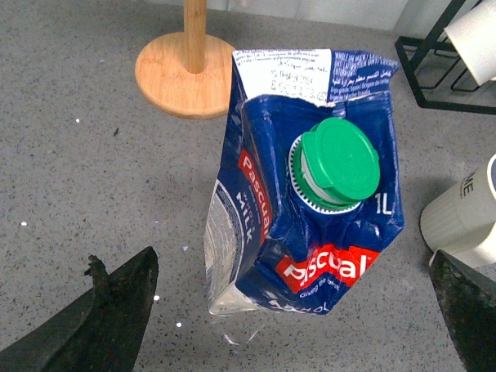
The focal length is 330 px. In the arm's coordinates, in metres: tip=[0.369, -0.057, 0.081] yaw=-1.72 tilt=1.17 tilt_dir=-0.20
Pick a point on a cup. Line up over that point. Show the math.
Cup: at (485, 36)
Spot straight below the gripper: (235, 369)
Error right in the image ≈ 0.237 m
Error up in the image ≈ 0.306 m
Image right, in the arm's axes = (cos(yaw), sin(yaw)) = (cos(-1.72), sin(-1.72)) = (-0.149, -0.989)
Image up, in the arm's axes = (-sin(yaw), cos(yaw)) = (0.989, -0.149)
Move = error right × image right + error up × image up = 0.237 × (-0.149, -0.989) + 0.306 × (0.989, -0.149) = (0.267, -0.280) m
Goal = tip + move = (0.369, -0.057) + (0.267, -0.280) = (0.636, -0.337) m
Length of the move = √(0.267² + (-0.280)²) = 0.387 m
Lined up before moving (within 0.02 m)? 0.387 ≥ 0.02, so no
